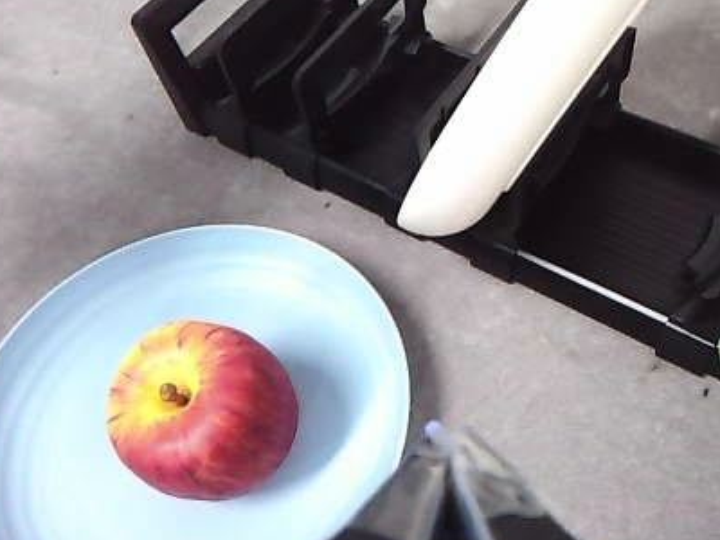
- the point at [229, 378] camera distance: 30.8 centimetres
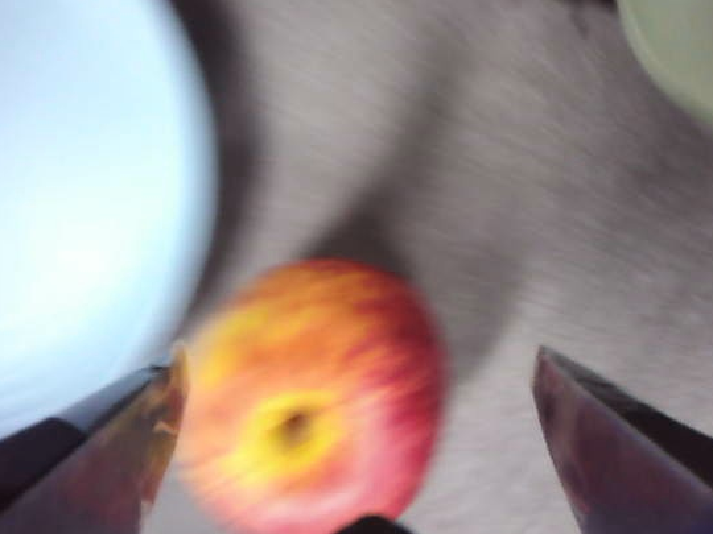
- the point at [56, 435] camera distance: 9.1 centimetres
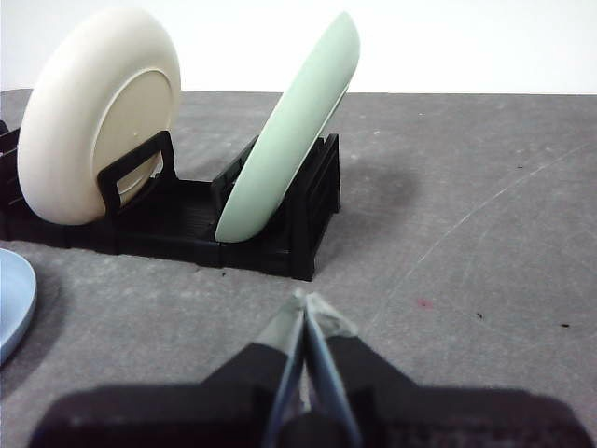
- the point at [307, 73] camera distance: 24.6 centimetres
